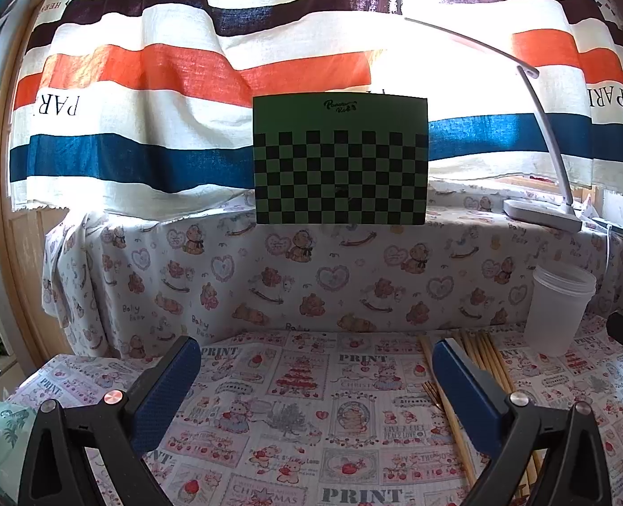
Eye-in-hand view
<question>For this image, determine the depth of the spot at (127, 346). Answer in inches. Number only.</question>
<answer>12.8</answer>
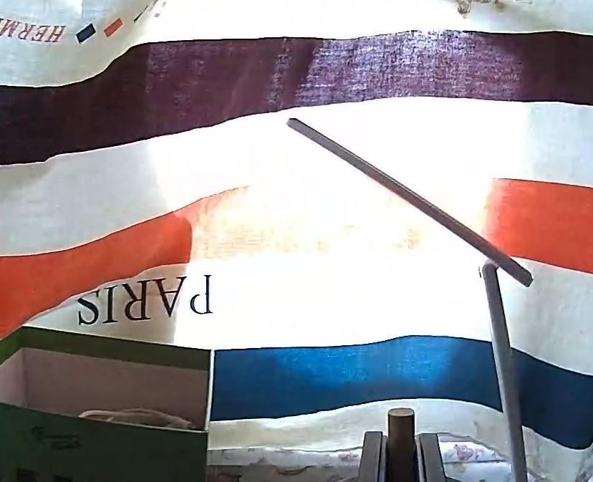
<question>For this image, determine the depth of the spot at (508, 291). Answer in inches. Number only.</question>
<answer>12.7</answer>
